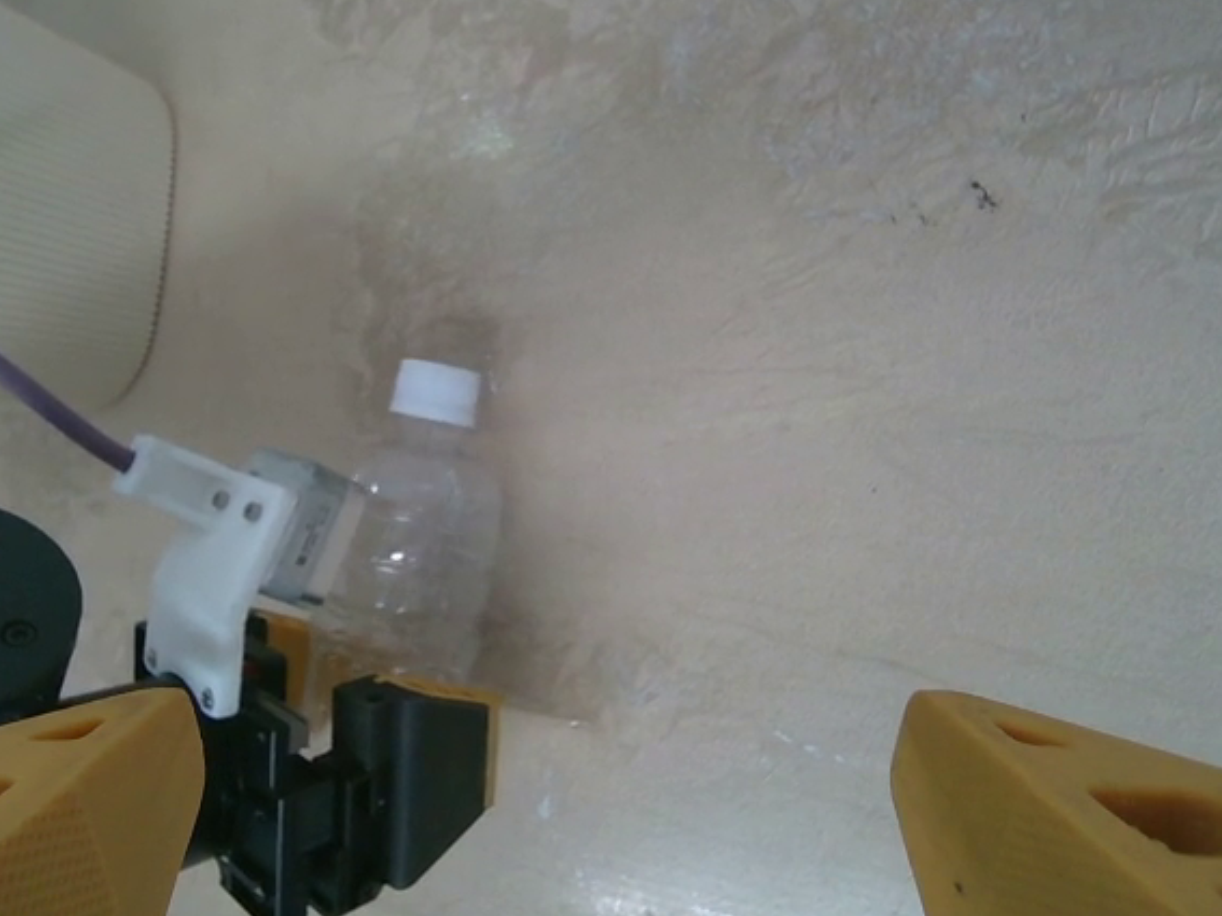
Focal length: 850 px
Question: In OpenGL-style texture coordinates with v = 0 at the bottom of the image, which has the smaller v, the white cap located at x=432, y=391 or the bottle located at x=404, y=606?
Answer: The bottle.

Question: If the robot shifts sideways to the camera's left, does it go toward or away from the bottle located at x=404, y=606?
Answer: Toward.

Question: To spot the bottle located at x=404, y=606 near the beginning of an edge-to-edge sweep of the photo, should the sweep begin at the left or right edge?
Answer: Left.

